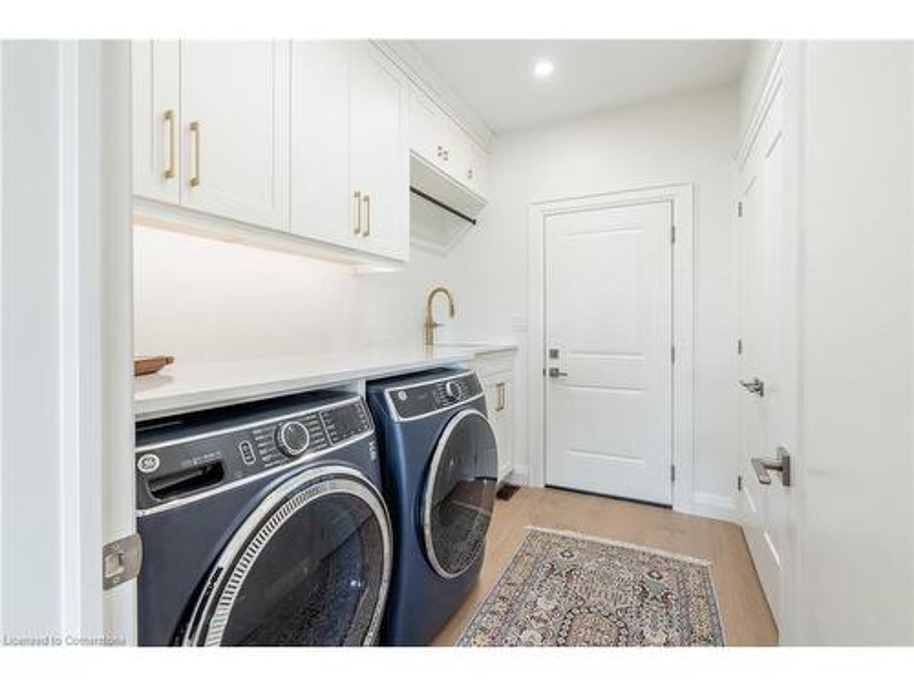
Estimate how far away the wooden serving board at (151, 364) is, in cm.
114.5
